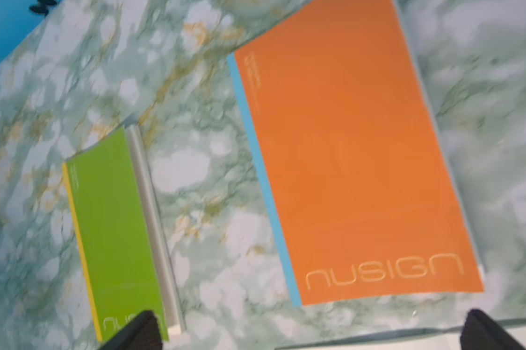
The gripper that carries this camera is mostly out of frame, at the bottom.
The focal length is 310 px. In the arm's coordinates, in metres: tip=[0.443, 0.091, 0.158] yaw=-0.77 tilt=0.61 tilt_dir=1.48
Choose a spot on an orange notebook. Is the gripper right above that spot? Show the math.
Orange notebook: pixel (364, 207)
Spot straight below the gripper: (380, 227)
Error right in the image ≈ -0.012 m
Error up in the image ≈ 0.012 m
Image right, in the arm's axes = (cos(yaw), sin(yaw)) = (cos(-0.77), sin(-0.77)) = (0.718, -0.696)
Image up, in the arm's axes = (-sin(yaw), cos(yaw)) = (0.696, 0.718)
Move = error right * image right + error up * image up = -0.012 * (0.718, -0.696) + 0.012 * (0.696, 0.718) = (0.000, 0.017) m
Goal = tip + move = (0.443, 0.091) + (0.000, 0.017) = (0.443, 0.108) m
Length of the move = sqrt(0.000^2 + 0.017^2) = 0.017 m
Lined up (within 0.02 m)? 0.017 < 0.02, so yes
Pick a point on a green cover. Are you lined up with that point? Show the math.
Green cover: pixel (99, 174)
Spot straight below the gripper: (380, 227)
Error right in the image ≈ -0.307 m
Error up in the image ≈ 0.025 m
Image right, in the arm's axes = (cos(yaw), sin(yaw)) = (cos(-0.77), sin(-0.77)) = (0.718, -0.696)
Image up, in the arm's axes = (-sin(yaw), cos(yaw)) = (0.696, 0.718)
Move = error right * image right + error up * image up = -0.307 * (0.718, -0.696) + 0.025 * (0.696, 0.718) = (-0.203, 0.232) m
Goal = tip + move = (0.443, 0.091) + (-0.203, 0.232) = (0.240, 0.323) m
Length of the move = sqrt((-0.203)^2 + 0.232^2) = 0.308 m
Lined up (within 0.02 m)? 0.308 >= 0.02, so no
